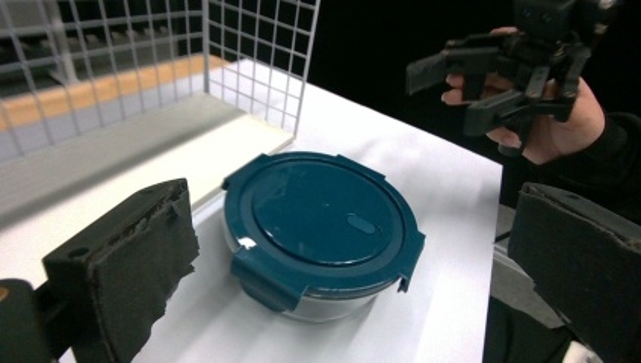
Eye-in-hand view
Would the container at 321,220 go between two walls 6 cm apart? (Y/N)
N
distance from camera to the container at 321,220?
23.6 cm
